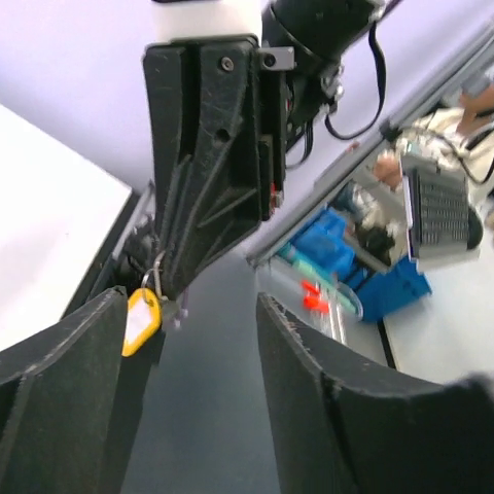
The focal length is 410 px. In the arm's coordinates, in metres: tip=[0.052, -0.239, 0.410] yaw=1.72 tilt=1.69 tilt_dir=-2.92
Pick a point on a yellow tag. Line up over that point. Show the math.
Yellow tag: pixel (144, 313)
Going straight down, the gripper lands: left of the picture
Error right in the picture: about 0.003 m
Error up in the picture: about 0.024 m
Picture right, in the arm's axes = (cos(yaw), sin(yaw)) = (cos(1.72), sin(1.72)) = (-0.149, 0.989)
Picture up, in the arm's axes = (-sin(yaw), cos(yaw)) = (-0.989, -0.149)
Move = error right * picture right + error up * picture up = 0.003 * (-0.149, 0.989) + 0.024 * (-0.989, -0.149) = (-0.024, -0.001) m
New position = tip + move = (0.052, -0.239) + (-0.024, -0.001) = (0.028, -0.240) m
Length of the move = sqrt((-0.024)^2 + (-0.001)^2) = 0.024 m
Lined up to begin with (within 0.02 m)? 0.024 >= 0.02, so no
